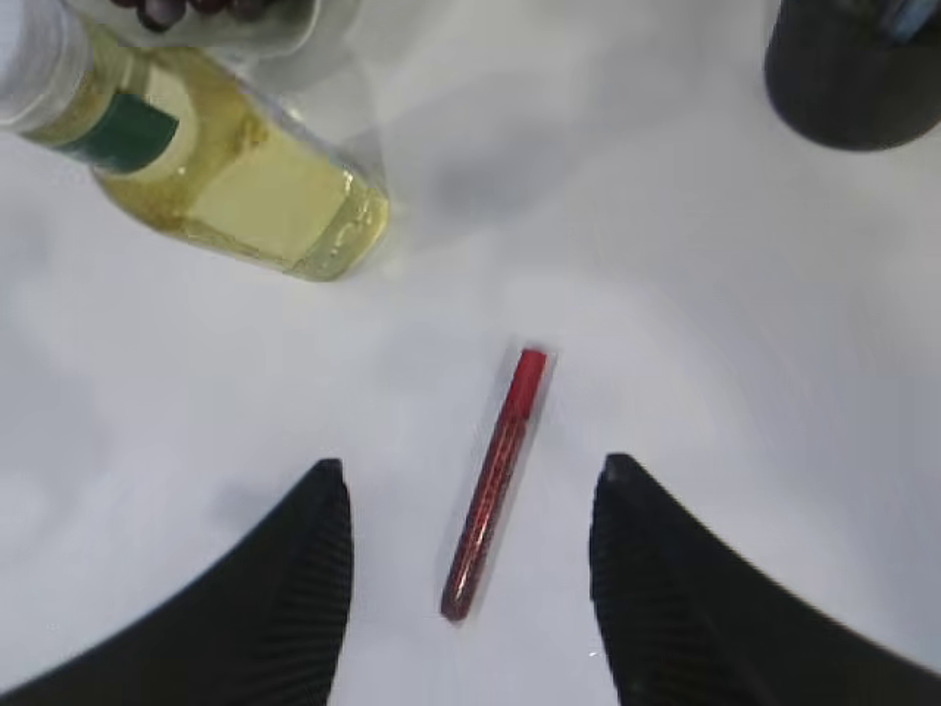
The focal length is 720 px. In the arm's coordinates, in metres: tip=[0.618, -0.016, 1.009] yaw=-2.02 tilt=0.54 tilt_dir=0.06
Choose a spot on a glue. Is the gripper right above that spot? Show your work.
Glue: pixel (496, 487)
Where the gripper would land: (590, 396)
Offset right in the image ≈ -0.042 m
Offset up in the image ≈ -0.041 m
Image right, in the arm's axes = (cos(yaw), sin(yaw)) = (cos(-2.02), sin(-2.02)) = (-0.434, -0.901)
Image up, in the arm's axes = (-sin(yaw), cos(yaw)) = (0.901, -0.434)
Move = offset right × image right + offset up × image up = -0.042 × (-0.434, -0.901) + (-0.041) × (0.901, -0.434) = (-0.019, 0.056) m
New position = tip + move = (0.618, -0.016) + (-0.019, 0.056) = (0.599, 0.040) m
Distance to move = √((-0.019)² + 0.056²) = 0.059 m
Lined up (within 0.02 m)? 0.059 ≥ 0.02, so no
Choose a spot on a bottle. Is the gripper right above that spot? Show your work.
Bottle: pixel (208, 163)
Where the gripper would land: (590, 396)
Offset right in the image ≈ -0.117 m
Offset up in the image ≈ 0.086 m
Image right, in the arm's axes = (cos(yaw), sin(yaw)) = (cos(-2.02), sin(-2.02)) = (-0.434, -0.901)
Image up, in the arm's axes = (-sin(yaw), cos(yaw)) = (0.901, -0.434)
Move = offset right × image right + offset up × image up = -0.117 × (-0.434, -0.901) + 0.086 × (0.901, -0.434) = (0.128, 0.068) m
New position = tip + move = (0.618, -0.016) + (0.128, 0.068) = (0.746, 0.052) m
Distance to move = √(0.128² + 0.068²) = 0.145 m
Lined up (within 0.02 m)? 0.145 ≥ 0.02, so no
